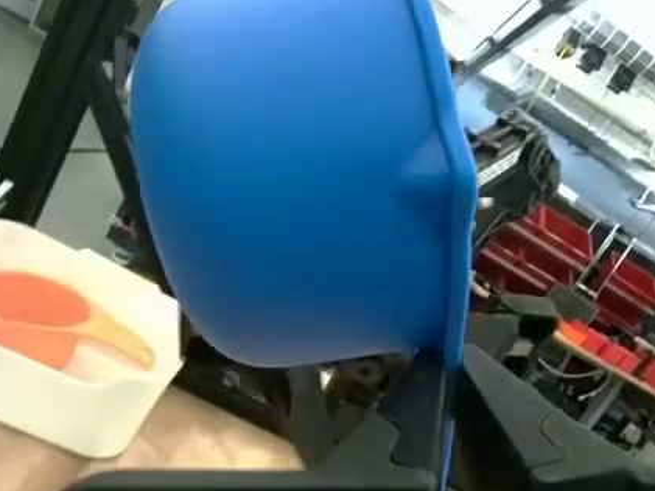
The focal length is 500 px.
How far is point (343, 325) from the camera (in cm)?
10.0
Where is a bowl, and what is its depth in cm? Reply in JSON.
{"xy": [304, 185], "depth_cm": 8.6}
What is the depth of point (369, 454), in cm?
6.1
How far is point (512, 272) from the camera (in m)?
4.009
